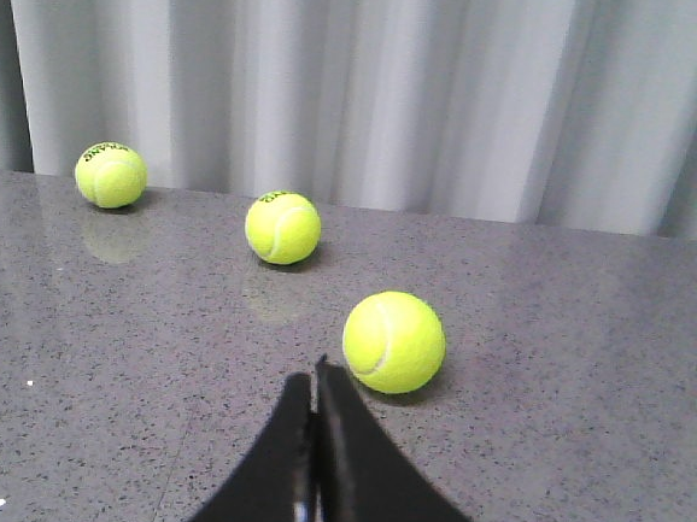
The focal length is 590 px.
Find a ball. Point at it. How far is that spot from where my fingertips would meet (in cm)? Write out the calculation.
Where the fingertips would meet: pixel (322, 414), depth ≈ 11.7 cm
Ball: pixel (392, 332), depth ≈ 37.0 cm
Ahead = object depth - fingertip depth = 37.0 - 11.7 = 25.3 cm
Right of the fingertips ≈ 5.0 cm
Down from the fingertips ≈ 1.9 cm
Total distance = sqrt(ahead^2 + right^2 + down^2) = sqrt(25.3^2 + 5.0^2 + 1.9^2) = 25.9 cm
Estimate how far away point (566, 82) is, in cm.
61.5
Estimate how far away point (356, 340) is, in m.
0.38
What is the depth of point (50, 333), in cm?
42.9
